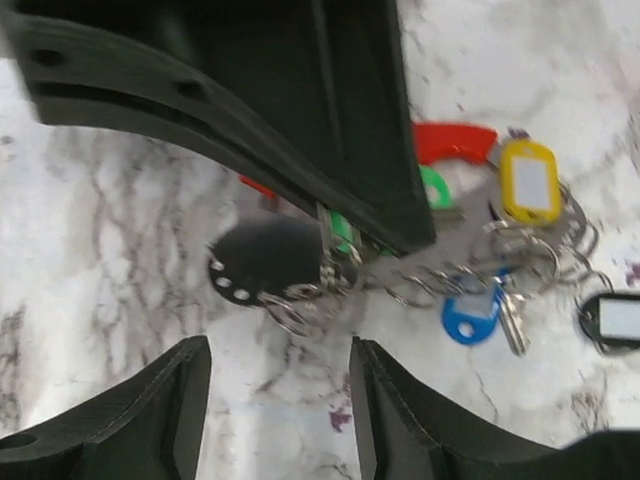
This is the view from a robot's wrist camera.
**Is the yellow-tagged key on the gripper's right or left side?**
Right

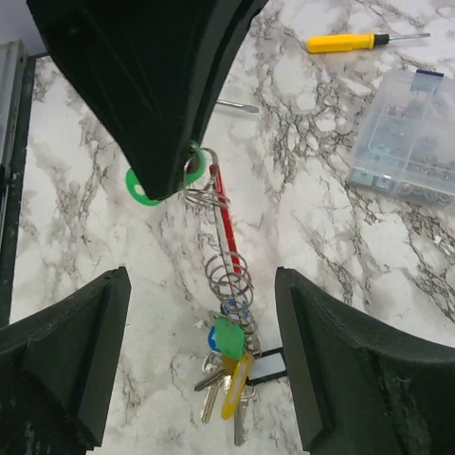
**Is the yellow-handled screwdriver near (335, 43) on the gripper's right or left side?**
Right

